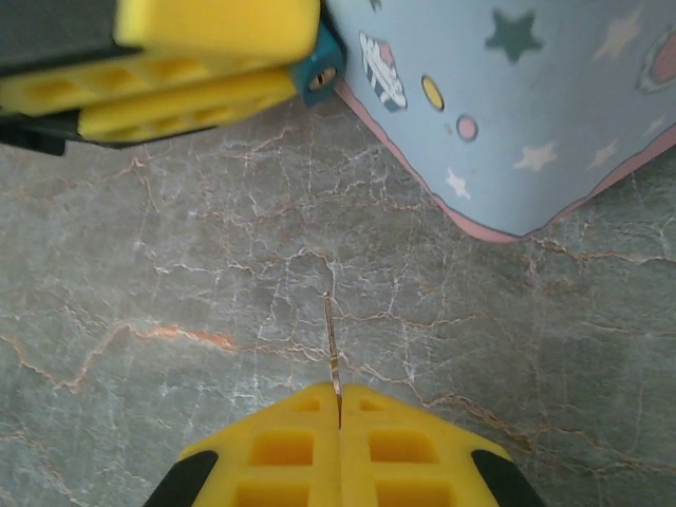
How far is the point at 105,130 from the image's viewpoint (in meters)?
0.103

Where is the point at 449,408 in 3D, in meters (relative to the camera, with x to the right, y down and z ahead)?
(0.032, 0.048, 0.124)

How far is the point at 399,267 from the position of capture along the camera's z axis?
143 millimetres

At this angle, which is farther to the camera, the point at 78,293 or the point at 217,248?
the point at 78,293

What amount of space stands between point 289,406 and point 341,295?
0.240 feet

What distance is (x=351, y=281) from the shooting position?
0.151 m

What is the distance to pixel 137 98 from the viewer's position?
9.8 centimetres

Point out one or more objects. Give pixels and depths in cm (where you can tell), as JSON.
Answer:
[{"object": "keyhole", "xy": [317, 77], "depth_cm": 9.7}, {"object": "key", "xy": [334, 354]}]

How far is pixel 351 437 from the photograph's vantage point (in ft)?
0.223

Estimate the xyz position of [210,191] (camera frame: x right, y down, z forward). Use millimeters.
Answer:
(-63, -28, 199)

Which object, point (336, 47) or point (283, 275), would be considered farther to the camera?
point (283, 275)

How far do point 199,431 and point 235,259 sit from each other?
0.072m

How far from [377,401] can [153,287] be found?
15.5 cm

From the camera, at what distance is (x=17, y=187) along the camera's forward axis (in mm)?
299

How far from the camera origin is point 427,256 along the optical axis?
5.50 inches

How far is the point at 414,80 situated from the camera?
79 mm

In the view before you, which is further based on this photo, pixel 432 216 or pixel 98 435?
pixel 98 435

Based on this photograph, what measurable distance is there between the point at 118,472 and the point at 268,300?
10.5cm
